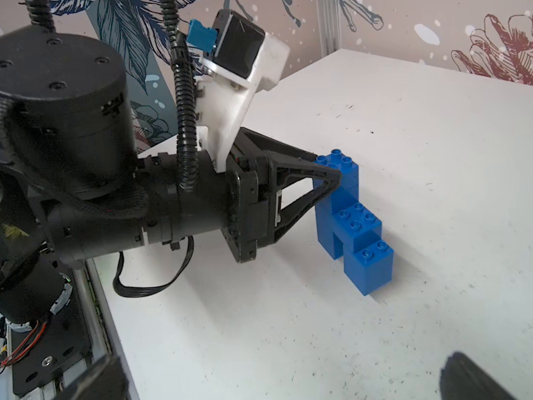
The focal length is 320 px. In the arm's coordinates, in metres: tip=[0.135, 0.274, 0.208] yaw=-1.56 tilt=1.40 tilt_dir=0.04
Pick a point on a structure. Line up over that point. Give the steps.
Structure: at (366, 247)
Going straight down, the gripper lands: below the picture
Gap right in the picture ≈ 0.049 m
Gap up in the picture ≈ 0.155 m
Picture right, in the arm's axes = (cos(yaw), sin(yaw)) = (cos(-1.56), sin(-1.56)) = (0.011, -1.000)
Picture up, in the arm's axes = (-sin(yaw), cos(yaw)) = (1.000, 0.011)
Move = gap right · picture right + gap up · picture up = 0.049 · (0.011, -1.000) + 0.155 · (1.000, 0.011) = (0.156, -0.047) m
Target = tip + move = (0.135, 0.274) + (0.156, -0.047) = (0.291, 0.227) m
Length of the move = √(0.156² + (-0.047)²) = 0.163 m
Lined up already (within 0.02 m)? 0.163 ≥ 0.02, so no
